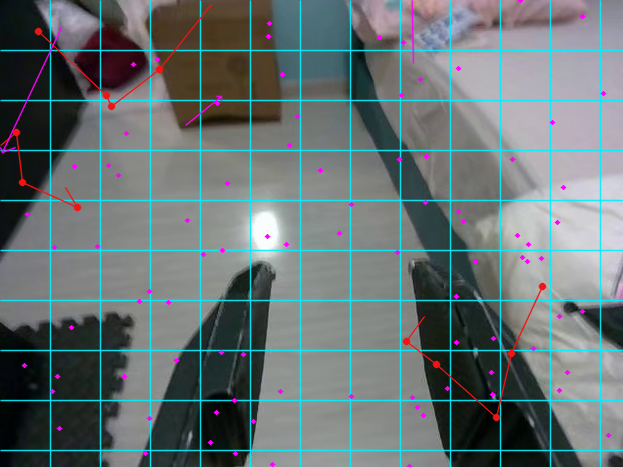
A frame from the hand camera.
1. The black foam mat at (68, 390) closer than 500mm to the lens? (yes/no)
no
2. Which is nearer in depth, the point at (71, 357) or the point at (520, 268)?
the point at (520, 268)
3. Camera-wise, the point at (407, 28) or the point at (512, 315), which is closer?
the point at (512, 315)
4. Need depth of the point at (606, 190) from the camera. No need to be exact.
491mm
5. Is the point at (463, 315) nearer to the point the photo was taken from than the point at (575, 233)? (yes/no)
yes
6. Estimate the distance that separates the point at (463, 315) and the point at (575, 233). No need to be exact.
487mm
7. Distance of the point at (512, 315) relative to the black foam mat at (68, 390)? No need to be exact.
866mm
